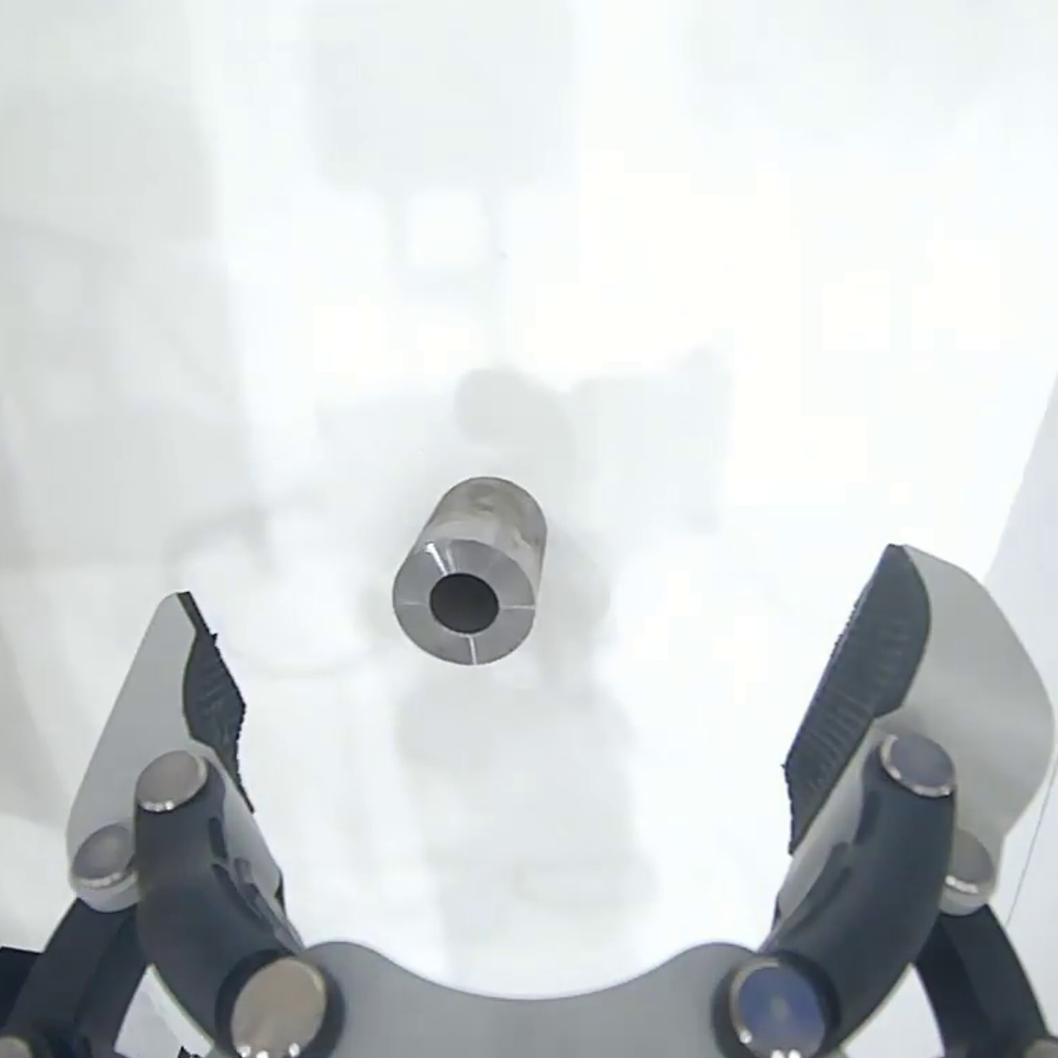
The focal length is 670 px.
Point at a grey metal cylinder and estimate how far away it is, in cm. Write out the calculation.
Pixel: (472, 574)
Edges: (405, 560), (539, 580)
Span in pixels = sqrt((539 - 405)**2 + (580 - 560)**2) = 135 px
Actual span ~ 3.4 cm
Distance from the camera = focal length * actual span / span in pixels = 670 * 3.4 / 135 = 16.9 cm
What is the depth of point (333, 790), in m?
0.266
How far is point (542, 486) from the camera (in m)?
0.208
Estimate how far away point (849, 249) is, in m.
0.173
